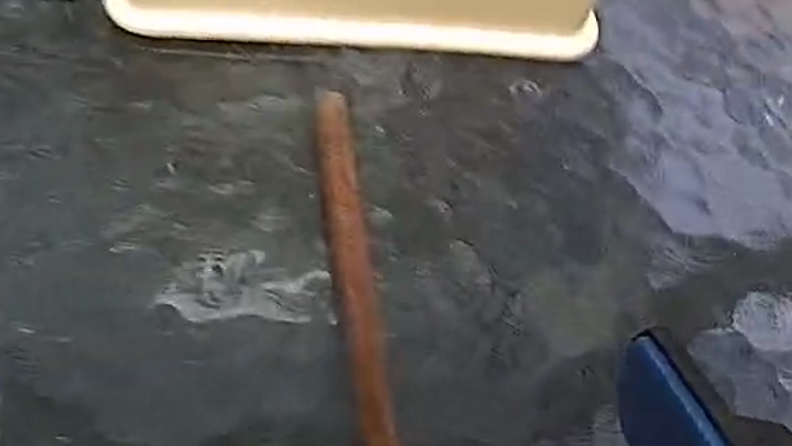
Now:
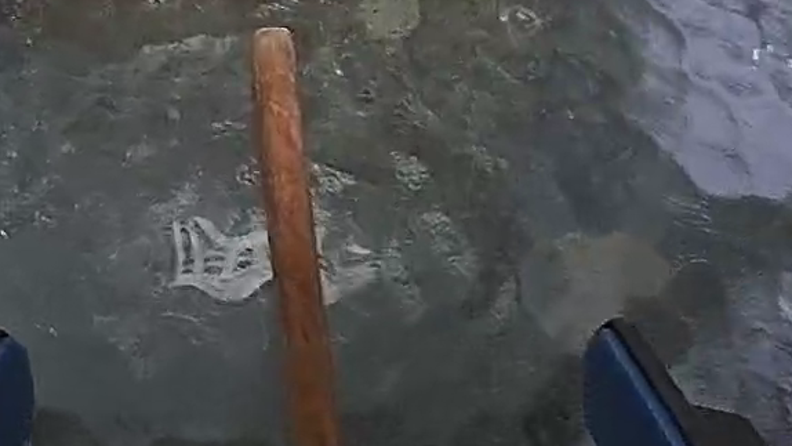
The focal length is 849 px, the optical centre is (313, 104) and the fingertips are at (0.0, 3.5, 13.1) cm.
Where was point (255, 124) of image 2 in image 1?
[317, 169]
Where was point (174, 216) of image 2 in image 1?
[242, 243]
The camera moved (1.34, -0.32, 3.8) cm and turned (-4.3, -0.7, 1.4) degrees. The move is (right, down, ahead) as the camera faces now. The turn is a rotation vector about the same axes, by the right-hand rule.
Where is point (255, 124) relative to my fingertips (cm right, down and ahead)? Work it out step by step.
Match in image 1: (317, 169)
Lens distortion: small
With the camera's turn undone = (317, 169) rotated by (4.3, 0.7, -1.4) degrees = (328, 105)
Parallax in x = 328 - 255 = 73 px
Pixels from centre = 328 - 313 = 15 px
Depth = (focal length × move right - pixels from centre × move ahead) / parallax = (849 × 1.34 - 15 × 3.8) / 73 = (1137.66 - 57) / 73 = 1080.66 / 73 = 14.8 cm
Right of the camera = (x - centre x) × depth / focal length = (255 - 313) × 14.8 / 849 = -1.0 cm
Down from the camera = (y - centre y) × depth / focal length = (124 - 104) × 14.8 / 849 = 0.3 cm
Offset = (right, down, depth) - fingertips = (-1.0, 0.3, 14.8) - (0.0, 3.5, 13.1) = (-1.0, -3.2, 1.7) cm
Between the fingers? no
